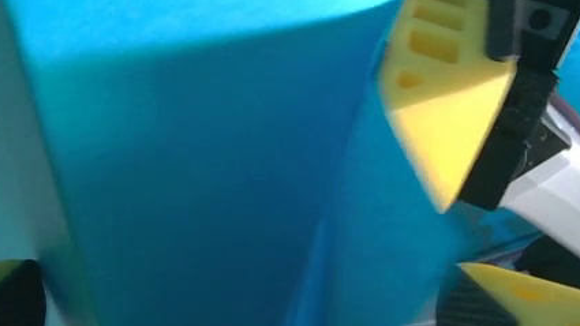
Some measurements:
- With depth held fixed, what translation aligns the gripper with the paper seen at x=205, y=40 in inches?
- Slide 0.2 inches left and 1.9 inches up.
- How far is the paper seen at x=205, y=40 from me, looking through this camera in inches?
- Depth: 2.5 inches.
